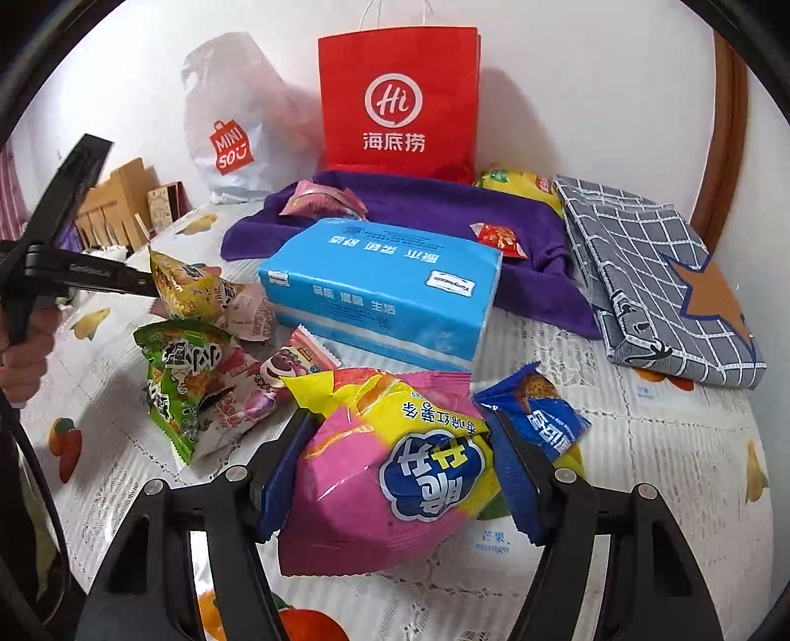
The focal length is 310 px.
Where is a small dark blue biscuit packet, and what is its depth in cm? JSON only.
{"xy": [535, 414], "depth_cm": 15.7}
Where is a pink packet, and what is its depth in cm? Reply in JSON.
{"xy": [321, 197], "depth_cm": 30.7}
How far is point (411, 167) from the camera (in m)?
0.392
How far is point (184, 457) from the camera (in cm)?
12.8
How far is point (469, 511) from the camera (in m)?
0.099
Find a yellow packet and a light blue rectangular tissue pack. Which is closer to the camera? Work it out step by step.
Yellow packet: at (189, 287), depth ≈ 14.8 cm
Light blue rectangular tissue pack: at (381, 292), depth ≈ 16.9 cm
Comparison: 14.8 < 16.9
Closer: yellow packet
